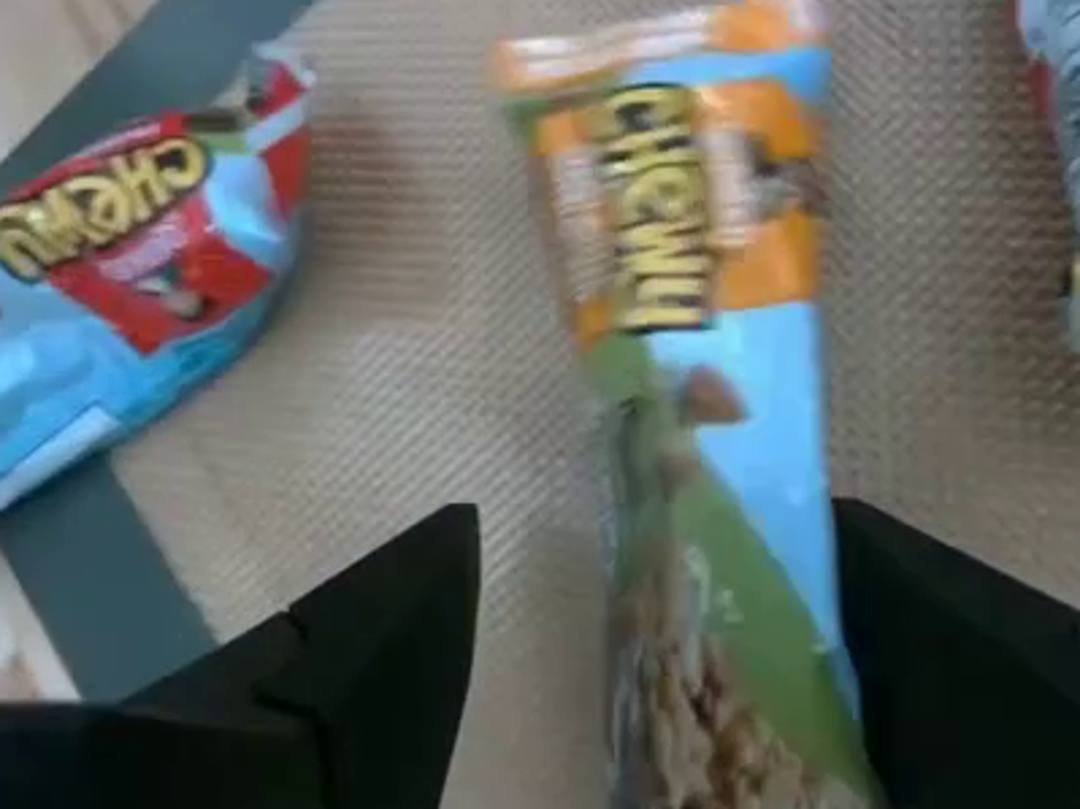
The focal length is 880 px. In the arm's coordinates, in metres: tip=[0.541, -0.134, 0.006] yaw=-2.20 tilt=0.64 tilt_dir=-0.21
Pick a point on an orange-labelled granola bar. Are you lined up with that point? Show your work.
Orange-labelled granola bar: at (694, 412)
Going straight down, the gripper lands at: (659, 546)
Gap right in the picture ≈ 0.008 m
Gap up in the picture ≈ 0.012 m
Picture right, in the arm's axes = (cos(yaw), sin(yaw)) = (cos(-2.20), sin(-2.20)) = (-0.589, -0.808)
Picture up, in the arm's axes = (-sin(yaw), cos(yaw)) = (0.808, -0.589)
Move = gap right × picture right + gap up × picture up = 0.008 × (-0.589, -0.808) + 0.012 × (0.808, -0.589) = (0.005, -0.014) m
Target = tip + move = (0.541, -0.134) + (0.005, -0.014) = (0.546, -0.148) m
Length of the move = √(0.005² + (-0.014)²) = 0.015 m
Lined up (within 0.02 m)? 0.015 < 0.02, so yes
